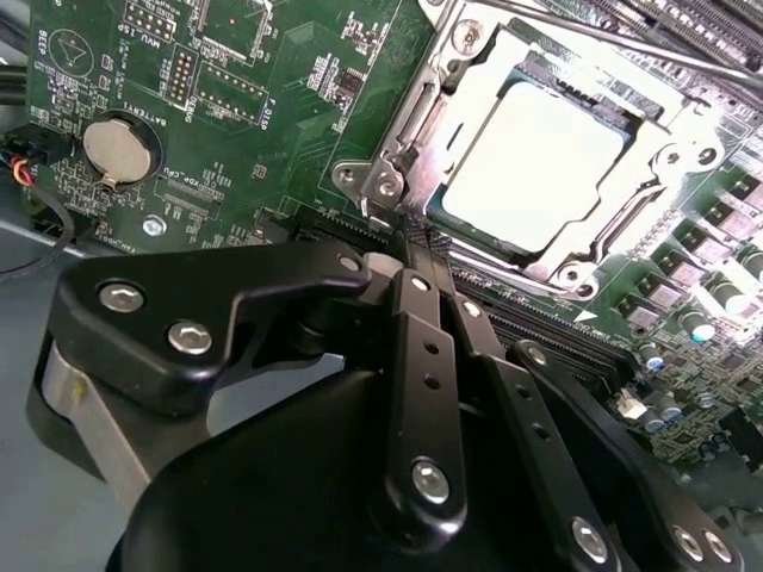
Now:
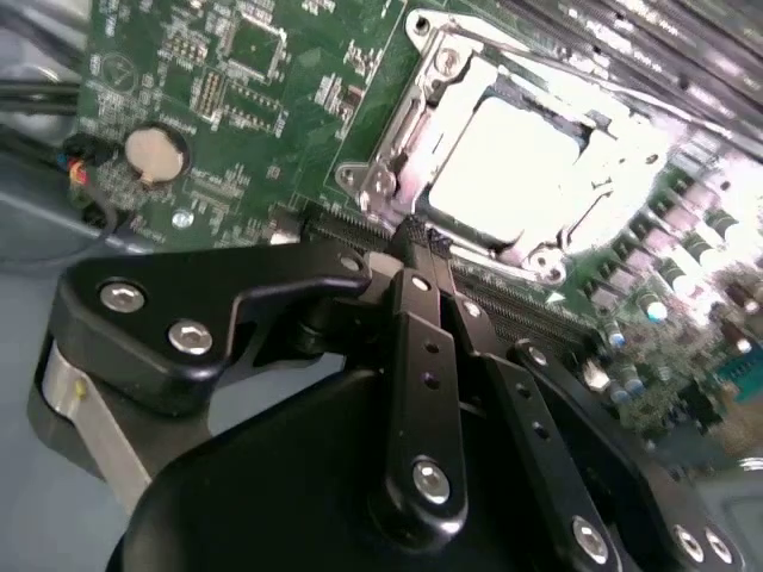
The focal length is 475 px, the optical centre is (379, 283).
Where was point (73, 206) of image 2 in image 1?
[26, 212]
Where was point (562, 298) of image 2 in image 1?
[592, 316]
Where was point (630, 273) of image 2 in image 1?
[673, 289]
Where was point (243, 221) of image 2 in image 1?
[225, 228]
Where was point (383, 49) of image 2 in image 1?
[389, 22]
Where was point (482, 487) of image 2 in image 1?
on the gripper
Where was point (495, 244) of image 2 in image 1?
[518, 255]
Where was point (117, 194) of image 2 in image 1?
[78, 198]
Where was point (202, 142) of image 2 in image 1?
[174, 136]
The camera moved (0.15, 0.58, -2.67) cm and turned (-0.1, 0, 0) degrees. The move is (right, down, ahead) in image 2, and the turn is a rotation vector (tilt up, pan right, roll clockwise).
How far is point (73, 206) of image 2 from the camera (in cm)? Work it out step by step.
Match in image 1: (26, 212)
Lens distortion: small
Corrected for the turn = (26, 212) rotated by (0.1, 0, 0) degrees = (26, 211)
Parallax in x = 26 − 73 = -47 px
Pixels from centre = 26 − 379 = -353 px
Depth = (focal length × move right − pixels from centre × move ahead) / parallax = (475 × 0.15 − (-353) × (-2.67)) / (-47) = (71.25 − 942.51) / (-47) = -871.26 / (-47) = 18.5 cm
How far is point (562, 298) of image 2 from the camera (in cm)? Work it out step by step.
Match in image 1: (592, 316)
Lens distortion: small
Corrected for the turn = (592, 316) rotated by (0.1, 0, 0) degrees = (592, 315)
Parallax in x = 592 − 562 = 30 px
Pixels from centre = 592 − 379 = 213 px
Depth = (focal length × move right − pixels from centre × move ahead) / parallax = (475 × 0.15 − 213 × (-2.67)) / 30 = (71.25 − (-568.71)) / 30 = 639.96 / 30 = 21.3 cm
